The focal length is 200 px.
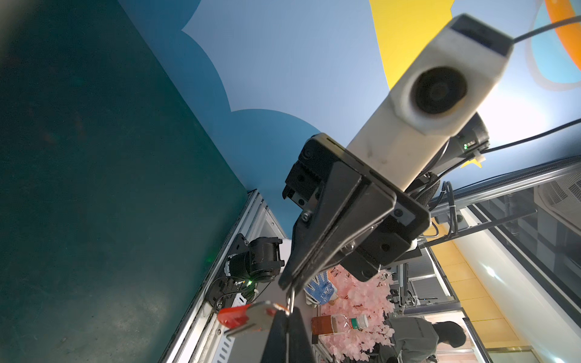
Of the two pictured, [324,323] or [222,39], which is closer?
[222,39]

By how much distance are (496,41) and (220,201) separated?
1.794 ft

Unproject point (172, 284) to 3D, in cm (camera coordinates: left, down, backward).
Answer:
(21.0, 14.3, -37.8)

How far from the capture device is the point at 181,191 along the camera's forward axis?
1.502 feet

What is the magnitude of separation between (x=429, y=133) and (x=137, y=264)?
415mm

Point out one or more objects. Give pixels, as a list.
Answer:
- thin silver keyring (291, 297)
- keys (251, 315)

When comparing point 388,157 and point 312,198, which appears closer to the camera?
point 388,157

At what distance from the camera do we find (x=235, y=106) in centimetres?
59.8

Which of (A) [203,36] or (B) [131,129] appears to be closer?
(B) [131,129]

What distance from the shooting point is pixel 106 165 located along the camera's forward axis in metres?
0.34

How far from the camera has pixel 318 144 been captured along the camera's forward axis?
15.0 centimetres

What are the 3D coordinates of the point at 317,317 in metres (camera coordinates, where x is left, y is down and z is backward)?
(-0.125, 0.424, -0.798)

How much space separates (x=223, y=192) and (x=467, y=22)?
55.8 centimetres

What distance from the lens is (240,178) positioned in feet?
2.35

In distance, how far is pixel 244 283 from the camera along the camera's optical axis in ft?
1.56

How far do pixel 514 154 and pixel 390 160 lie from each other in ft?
2.35

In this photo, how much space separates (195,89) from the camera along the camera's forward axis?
576 mm

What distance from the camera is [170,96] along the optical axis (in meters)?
0.52
